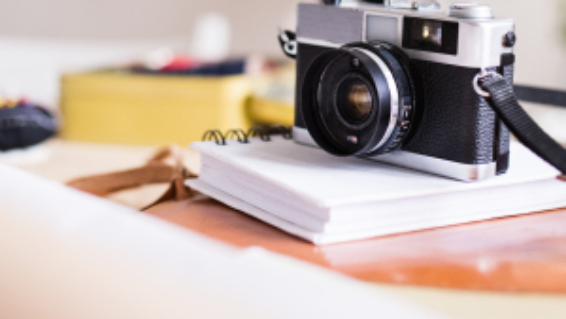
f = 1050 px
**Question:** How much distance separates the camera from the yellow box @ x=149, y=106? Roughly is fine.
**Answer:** Around 86 centimetres.

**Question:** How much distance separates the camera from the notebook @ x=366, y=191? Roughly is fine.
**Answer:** Around 57 centimetres.

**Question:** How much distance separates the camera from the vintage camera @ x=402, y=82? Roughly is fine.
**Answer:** Around 62 centimetres.

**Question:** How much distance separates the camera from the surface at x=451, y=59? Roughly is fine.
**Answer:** Around 61 centimetres.

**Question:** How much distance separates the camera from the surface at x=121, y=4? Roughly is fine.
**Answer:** Around 255 centimetres.

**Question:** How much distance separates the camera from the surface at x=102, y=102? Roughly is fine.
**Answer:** Around 86 centimetres.

